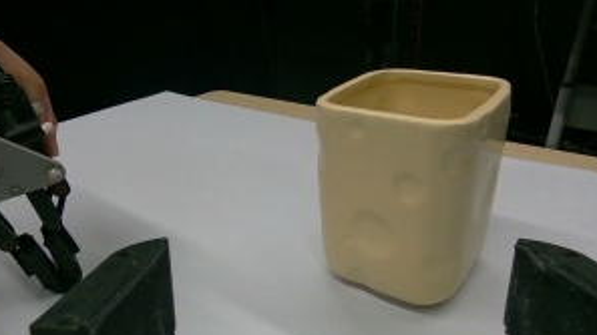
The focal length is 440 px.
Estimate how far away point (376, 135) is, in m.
0.200
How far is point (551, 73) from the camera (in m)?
1.665
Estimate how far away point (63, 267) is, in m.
0.276
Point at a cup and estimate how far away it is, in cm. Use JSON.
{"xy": [413, 125], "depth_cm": 18.7}
